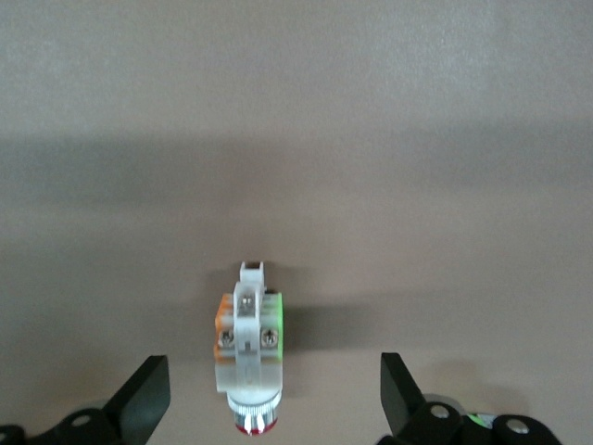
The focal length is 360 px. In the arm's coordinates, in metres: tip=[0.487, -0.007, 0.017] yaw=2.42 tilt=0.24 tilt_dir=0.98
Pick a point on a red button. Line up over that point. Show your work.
Red button: pixel (248, 358)
Where the gripper would land: (276, 362)
Offset right in the image: about -0.012 m
Offset up in the image: about 0.006 m
Image right, in the arm's axes = (cos(yaw), sin(yaw)) = (cos(2.42), sin(2.42)) = (-0.751, 0.661)
Image up, in the arm's axes = (-sin(yaw), cos(yaw)) = (-0.661, -0.751)
Move = offset right * image right + offset up * image up = -0.012 * (-0.751, 0.661) + 0.006 * (-0.661, -0.751) = (0.005, -0.012) m
New position = tip + move = (0.487, -0.007) + (0.005, -0.012) = (0.492, -0.019) m
Length of the move = sqrt(0.005^2 + (-0.012)^2) = 0.013 m
Lined up before moving (within 0.02 m)? 0.013 < 0.02, so yes
